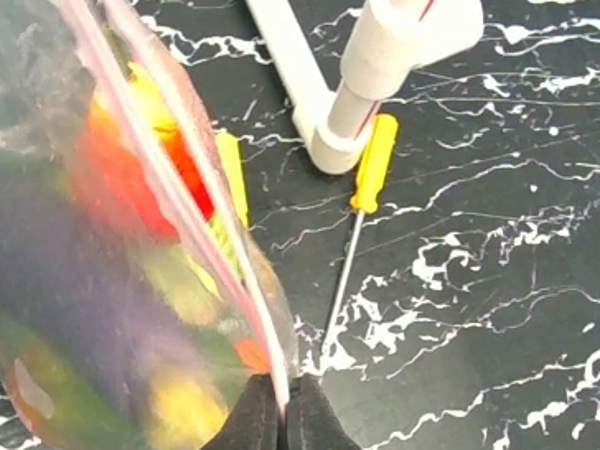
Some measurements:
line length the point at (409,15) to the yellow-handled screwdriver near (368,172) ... 165mm.
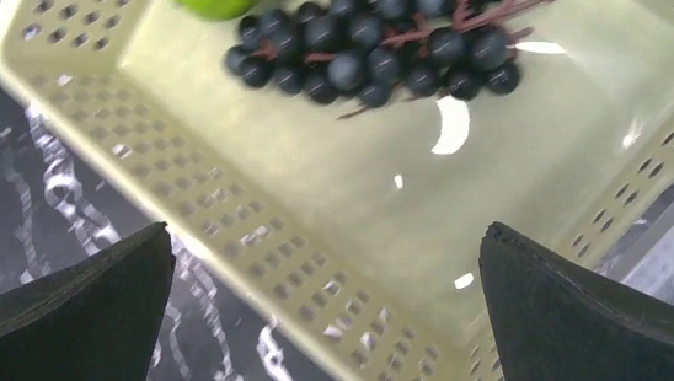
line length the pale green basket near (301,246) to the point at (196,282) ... 88mm.
